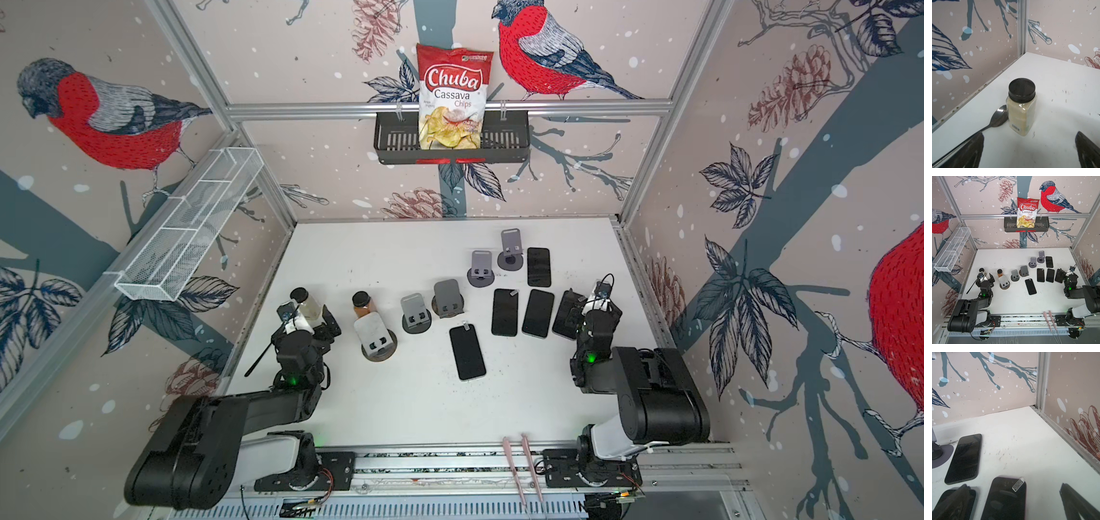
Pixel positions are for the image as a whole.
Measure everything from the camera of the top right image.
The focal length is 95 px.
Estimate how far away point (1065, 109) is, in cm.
25.0
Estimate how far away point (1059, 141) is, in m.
0.190
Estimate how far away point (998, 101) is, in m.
0.258
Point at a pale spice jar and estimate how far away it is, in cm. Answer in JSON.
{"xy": [1021, 110], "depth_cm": 14.7}
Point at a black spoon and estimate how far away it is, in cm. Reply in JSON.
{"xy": [999, 116], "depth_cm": 20.5}
